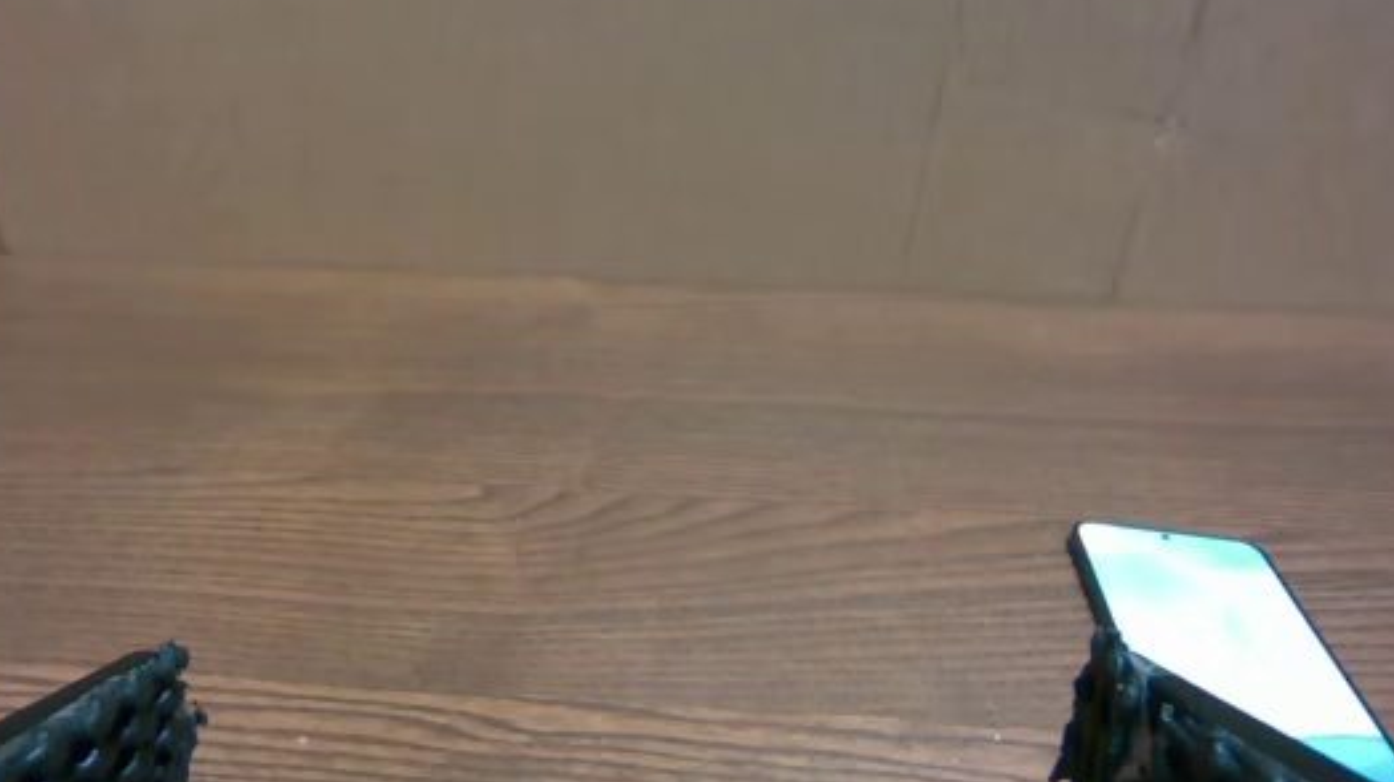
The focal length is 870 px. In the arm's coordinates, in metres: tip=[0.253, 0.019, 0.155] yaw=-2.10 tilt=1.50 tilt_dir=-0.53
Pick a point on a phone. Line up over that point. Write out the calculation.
Phone: at (1190, 591)
Where the gripper would land: below the picture
Gap right in the picture ≈ 0.236 m
Gap up in the picture ≈ 0.190 m
Picture right, in the arm's axes = (cos(yaw), sin(yaw)) = (cos(-2.10), sin(-2.10)) = (-0.505, -0.863)
Picture up, in the arm's axes = (-sin(yaw), cos(yaw)) = (0.863, -0.505)
Move = gap right × picture right + gap up × picture up = 0.236 × (-0.505, -0.863) + 0.190 × (0.863, -0.505) = (0.045, -0.300) m
Goal = tip + move = (0.253, 0.019) + (0.045, -0.300) = (0.298, -0.281) m
Distance to move = √(0.045² + (-0.300)²) = 0.303 m
Lined up before moving (within 0.02 m)? 0.303 ≥ 0.02, so no
